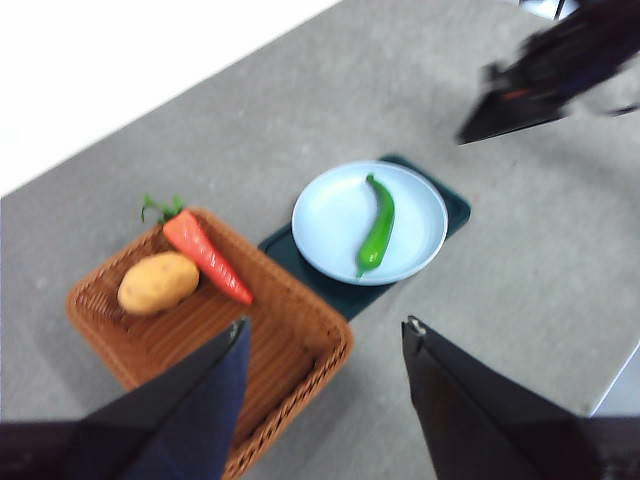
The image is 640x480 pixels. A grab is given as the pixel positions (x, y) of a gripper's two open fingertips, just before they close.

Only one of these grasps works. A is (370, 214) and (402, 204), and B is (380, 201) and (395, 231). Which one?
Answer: A

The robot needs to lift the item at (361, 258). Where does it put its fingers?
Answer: [[366, 222], [403, 222]]

